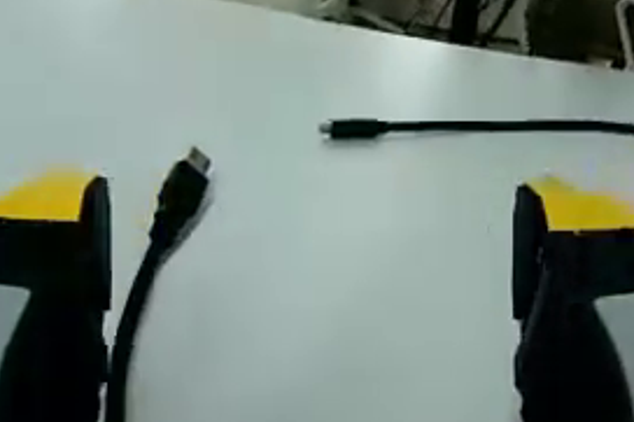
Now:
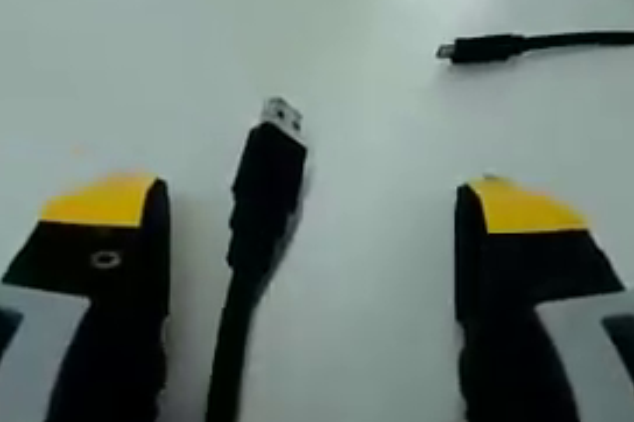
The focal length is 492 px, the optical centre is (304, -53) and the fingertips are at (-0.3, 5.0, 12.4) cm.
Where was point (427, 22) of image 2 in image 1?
[322, 106]
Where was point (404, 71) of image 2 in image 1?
[293, 139]
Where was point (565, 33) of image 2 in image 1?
[419, 121]
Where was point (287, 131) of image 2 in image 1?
[197, 169]
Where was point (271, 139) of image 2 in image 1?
[183, 172]
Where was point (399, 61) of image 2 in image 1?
[299, 132]
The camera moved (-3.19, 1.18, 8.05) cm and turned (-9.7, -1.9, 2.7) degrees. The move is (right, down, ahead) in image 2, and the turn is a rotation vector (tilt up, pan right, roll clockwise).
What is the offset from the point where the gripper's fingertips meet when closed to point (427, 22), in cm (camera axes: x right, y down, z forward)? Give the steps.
In image 1: (322, 106)
Lens distortion: small
Corrected for the turn = (322, 106) rotated by (9.7, 1.9, -2.7) degrees = (343, 17)
Shift in x = 343 − 427 = -84 px
Pixels from centre = 343 − 304 = 39 px
Depth = (focal length × move right − pixels from centre × move ahead) / shift = (492 × (-3.19) − 39 × 8.05) / (-84) = (-1569.48 − 313.95) / (-84) = -1883.43 / (-84) = 22.4 cm
Right of the camera ≈ 5.8 cm
Down from the camera ≈ 3.5 cm
Offset = (right, down, depth) − fingertips = (5.8, 3.5, 22.4) − (-0.3, 5.0, 12.4) = (6.1, -1.5, 10.0) cm
Would the fingertips close on that exact spot? no
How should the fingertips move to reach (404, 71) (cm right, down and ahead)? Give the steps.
In image 1: (293, 139)
Lens distortion: small
Corrected for the turn = (293, 139) rotated by (9.7, 1.9, -2.7) degrees = (316, 48)
Shift in x = 316 − 404 = -88 px
Pixels from centre = 316 − 304 = 12 px
Depth = (focal length × move right − pixels from centre × move ahead) / shift = (492 × (-3.19) − 12 × 8.05) / (-88) = (-1569.48 − 96.6) / (-88) = -1666.08 / (-88) = 18.9 cm
Right of the camera ≈ 4.0 cm
Down from the camera ≈ 4.9 cm
Offset = (right, down, depth) − fingertips = (4.0, 4.9, 18.9) − (-0.3, 5.0, 12.4) = (4.3, -0.1, 6.5) cm
Would the fingertips close on that exact spot? no
